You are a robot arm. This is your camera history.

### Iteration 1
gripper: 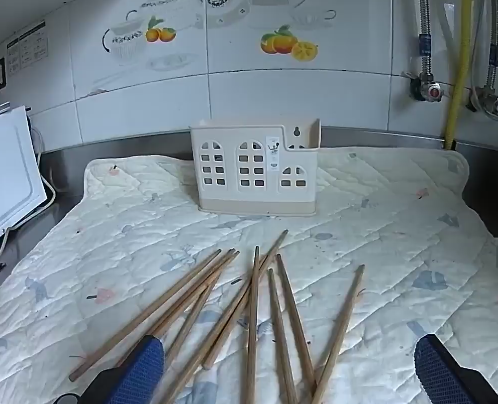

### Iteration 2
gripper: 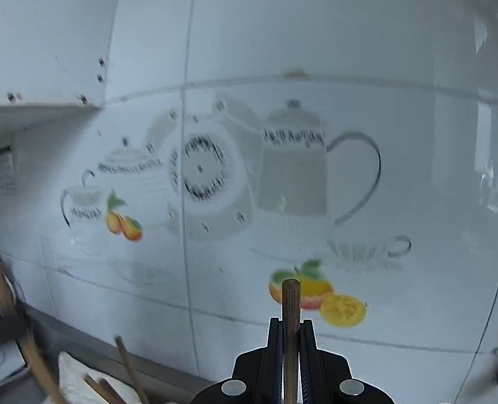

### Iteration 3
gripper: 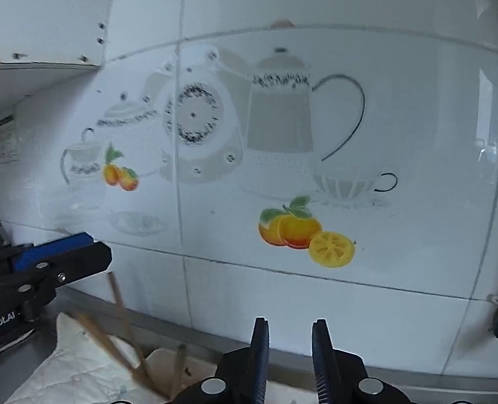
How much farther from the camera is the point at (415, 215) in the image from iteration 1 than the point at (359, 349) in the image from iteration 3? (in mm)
147

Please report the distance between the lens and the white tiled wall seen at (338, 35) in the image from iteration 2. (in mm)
242

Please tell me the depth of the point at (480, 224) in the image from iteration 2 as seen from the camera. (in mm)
217

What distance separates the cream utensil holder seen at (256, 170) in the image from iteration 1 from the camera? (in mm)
457

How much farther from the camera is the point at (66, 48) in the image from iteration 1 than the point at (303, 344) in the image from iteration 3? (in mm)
226

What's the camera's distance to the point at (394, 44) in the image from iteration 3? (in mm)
230

